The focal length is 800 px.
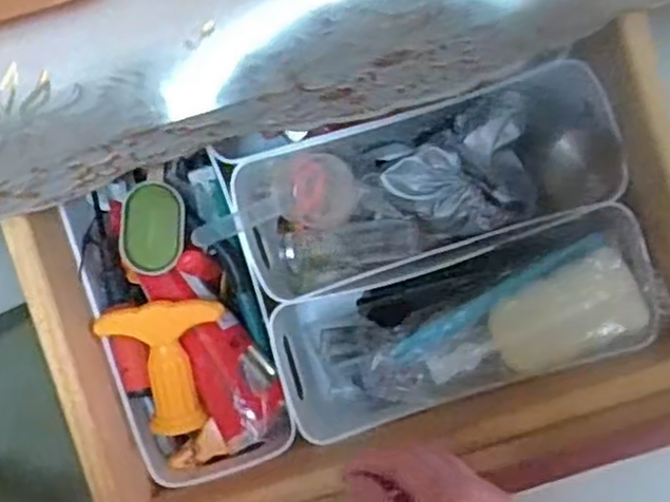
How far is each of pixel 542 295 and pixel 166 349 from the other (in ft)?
0.747

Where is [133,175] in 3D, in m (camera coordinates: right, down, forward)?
(-0.126, -0.047, 0.505)

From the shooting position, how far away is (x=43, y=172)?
0.371 m

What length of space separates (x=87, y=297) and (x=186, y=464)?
4.80 inches

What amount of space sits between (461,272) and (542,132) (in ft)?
0.348

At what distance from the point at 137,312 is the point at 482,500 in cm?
24.4

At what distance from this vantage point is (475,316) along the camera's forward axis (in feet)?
1.576

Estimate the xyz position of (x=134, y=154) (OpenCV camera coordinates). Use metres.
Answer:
(-0.094, -0.045, 0.381)

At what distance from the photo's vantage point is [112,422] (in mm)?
484

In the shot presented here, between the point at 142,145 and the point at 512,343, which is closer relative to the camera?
the point at 142,145

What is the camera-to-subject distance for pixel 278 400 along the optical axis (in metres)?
0.511

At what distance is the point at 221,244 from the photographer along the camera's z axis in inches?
19.56

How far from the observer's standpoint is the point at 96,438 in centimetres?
45.7

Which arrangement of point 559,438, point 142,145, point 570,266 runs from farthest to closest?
point 570,266 → point 559,438 → point 142,145

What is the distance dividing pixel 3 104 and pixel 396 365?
0.288 metres

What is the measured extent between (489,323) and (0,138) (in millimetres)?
291

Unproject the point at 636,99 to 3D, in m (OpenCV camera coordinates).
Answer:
(0.169, -0.085, 0.443)

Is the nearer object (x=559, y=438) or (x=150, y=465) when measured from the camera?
(x=559, y=438)

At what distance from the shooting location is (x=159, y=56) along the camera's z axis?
28.2cm

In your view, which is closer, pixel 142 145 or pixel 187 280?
pixel 142 145

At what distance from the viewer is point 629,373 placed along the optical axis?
46.1cm

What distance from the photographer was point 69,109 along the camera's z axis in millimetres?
285

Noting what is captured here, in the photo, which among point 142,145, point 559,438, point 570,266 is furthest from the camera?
point 570,266
